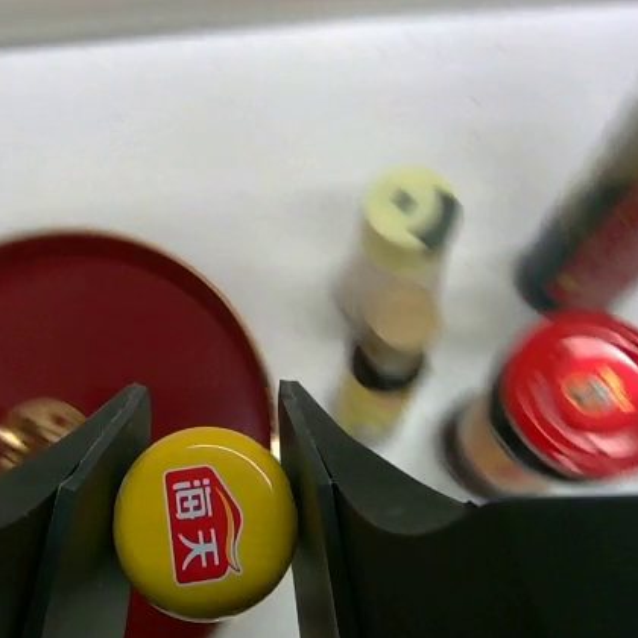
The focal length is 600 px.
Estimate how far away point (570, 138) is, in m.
0.427
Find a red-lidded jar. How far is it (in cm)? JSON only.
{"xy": [584, 401], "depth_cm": 22.7}
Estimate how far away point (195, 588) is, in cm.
9.2
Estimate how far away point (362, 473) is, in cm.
8.7
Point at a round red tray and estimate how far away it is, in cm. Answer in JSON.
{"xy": [70, 318], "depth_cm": 41.1}
